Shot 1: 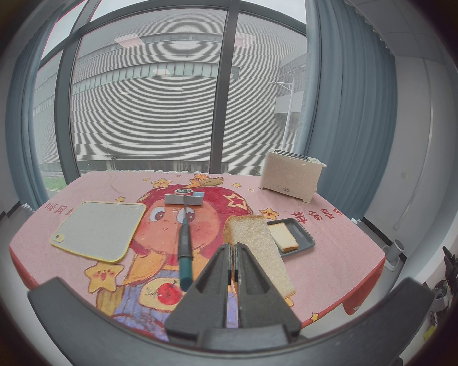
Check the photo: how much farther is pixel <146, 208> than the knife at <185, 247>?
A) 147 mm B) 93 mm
A

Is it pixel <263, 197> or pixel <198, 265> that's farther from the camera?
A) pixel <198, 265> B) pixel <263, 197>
B

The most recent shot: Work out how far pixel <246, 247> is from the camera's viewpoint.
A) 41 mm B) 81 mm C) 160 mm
B

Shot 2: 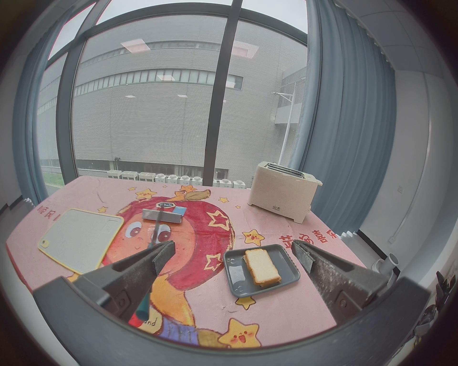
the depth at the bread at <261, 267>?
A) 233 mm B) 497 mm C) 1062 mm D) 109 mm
A

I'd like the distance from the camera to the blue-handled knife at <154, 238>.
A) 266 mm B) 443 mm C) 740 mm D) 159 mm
A

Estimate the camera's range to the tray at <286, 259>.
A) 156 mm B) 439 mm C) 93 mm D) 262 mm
D

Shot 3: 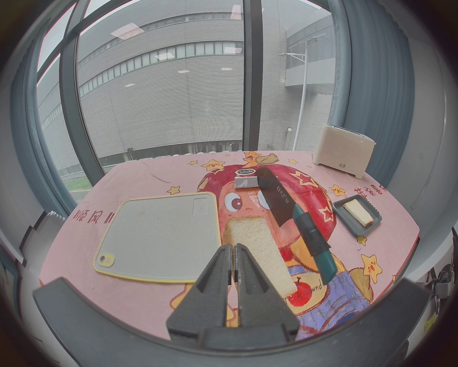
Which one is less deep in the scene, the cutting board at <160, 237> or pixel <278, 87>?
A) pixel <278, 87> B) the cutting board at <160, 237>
B

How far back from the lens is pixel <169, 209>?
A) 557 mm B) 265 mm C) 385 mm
B

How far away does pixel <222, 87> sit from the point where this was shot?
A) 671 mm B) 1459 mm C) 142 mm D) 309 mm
A

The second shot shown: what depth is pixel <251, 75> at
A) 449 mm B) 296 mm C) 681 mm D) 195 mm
C

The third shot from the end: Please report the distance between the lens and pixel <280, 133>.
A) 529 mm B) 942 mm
B

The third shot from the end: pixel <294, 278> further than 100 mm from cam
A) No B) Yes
B

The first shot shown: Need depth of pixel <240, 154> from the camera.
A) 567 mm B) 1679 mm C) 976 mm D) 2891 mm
C

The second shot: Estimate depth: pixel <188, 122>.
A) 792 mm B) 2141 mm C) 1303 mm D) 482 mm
A

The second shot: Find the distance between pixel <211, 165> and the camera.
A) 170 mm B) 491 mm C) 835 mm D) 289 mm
C

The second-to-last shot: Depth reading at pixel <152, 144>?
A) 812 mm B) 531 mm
A

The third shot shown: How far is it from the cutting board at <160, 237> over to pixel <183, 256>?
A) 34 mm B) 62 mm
B

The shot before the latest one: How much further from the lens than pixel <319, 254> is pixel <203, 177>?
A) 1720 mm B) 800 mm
B

